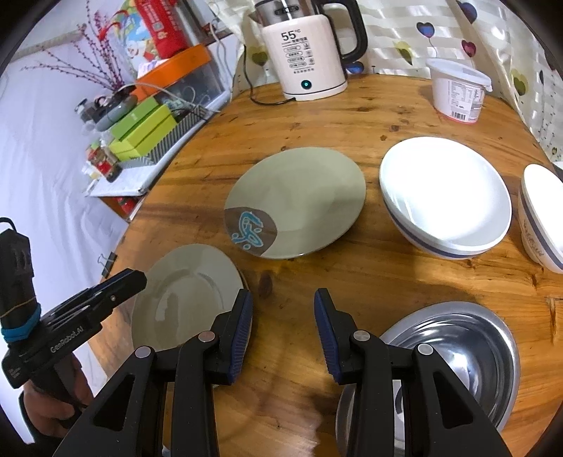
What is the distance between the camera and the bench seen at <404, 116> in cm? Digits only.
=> 25.8
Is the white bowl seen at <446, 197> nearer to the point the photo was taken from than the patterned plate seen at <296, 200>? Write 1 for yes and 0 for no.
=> 1
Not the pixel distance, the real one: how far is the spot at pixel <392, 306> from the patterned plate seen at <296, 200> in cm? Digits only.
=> 13.8
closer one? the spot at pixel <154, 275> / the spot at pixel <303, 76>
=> spot at pixel <154, 275>
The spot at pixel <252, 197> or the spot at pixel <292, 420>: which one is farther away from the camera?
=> spot at pixel <252, 197>
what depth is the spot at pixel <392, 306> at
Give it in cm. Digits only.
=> 14.5
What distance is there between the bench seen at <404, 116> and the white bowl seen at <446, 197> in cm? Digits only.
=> 20.0
